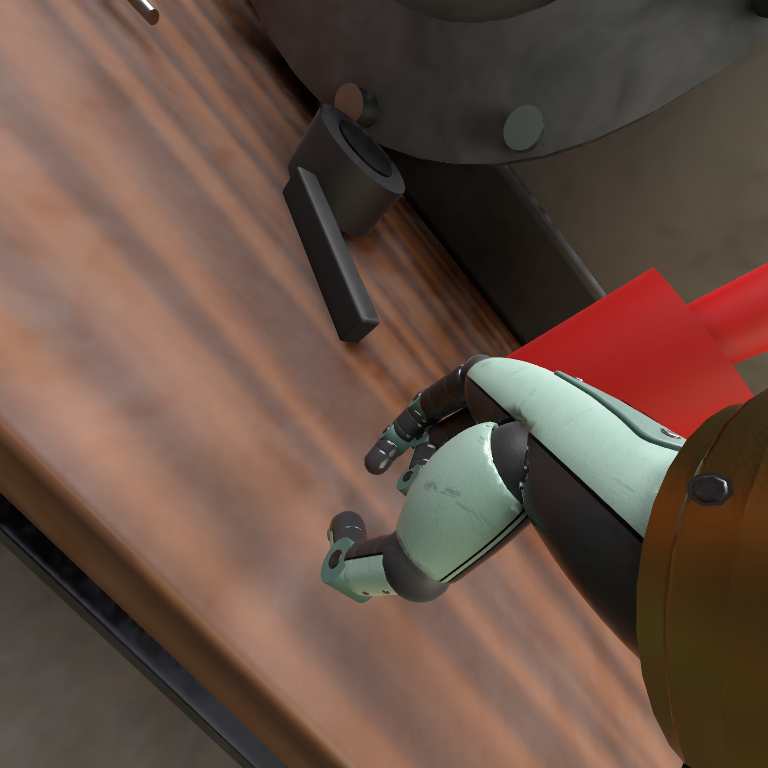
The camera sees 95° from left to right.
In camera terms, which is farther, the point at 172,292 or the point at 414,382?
the point at 414,382

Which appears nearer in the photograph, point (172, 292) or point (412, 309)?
point (172, 292)

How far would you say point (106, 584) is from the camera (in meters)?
0.14

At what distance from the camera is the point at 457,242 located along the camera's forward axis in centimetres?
46.2

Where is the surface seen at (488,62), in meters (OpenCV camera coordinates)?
(0.090, -0.276, 0.302)

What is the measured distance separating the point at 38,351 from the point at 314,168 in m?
0.23

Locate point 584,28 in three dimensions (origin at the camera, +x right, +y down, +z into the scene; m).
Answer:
(0.154, -0.274, 0.271)

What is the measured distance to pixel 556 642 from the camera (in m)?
0.23

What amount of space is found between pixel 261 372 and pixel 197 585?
9.6 centimetres

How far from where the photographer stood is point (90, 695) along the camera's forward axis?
0.63 metres

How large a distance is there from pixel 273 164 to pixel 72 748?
3.133 feet

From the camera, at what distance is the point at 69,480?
0.363ft

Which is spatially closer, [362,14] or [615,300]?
[615,300]

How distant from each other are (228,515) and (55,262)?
121mm

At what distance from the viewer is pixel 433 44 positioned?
1.019 ft

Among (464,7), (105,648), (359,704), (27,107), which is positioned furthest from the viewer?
(105,648)

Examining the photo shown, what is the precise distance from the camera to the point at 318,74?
0.36m

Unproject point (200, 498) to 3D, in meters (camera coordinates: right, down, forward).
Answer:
(-0.069, 0.043, 0.133)

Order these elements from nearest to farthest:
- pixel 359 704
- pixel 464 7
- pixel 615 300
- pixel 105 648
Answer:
pixel 359 704, pixel 615 300, pixel 464 7, pixel 105 648

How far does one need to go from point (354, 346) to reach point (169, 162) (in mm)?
154

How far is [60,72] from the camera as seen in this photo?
18.7 cm

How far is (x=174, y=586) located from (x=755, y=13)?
0.46 metres

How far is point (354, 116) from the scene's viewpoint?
1.083 ft
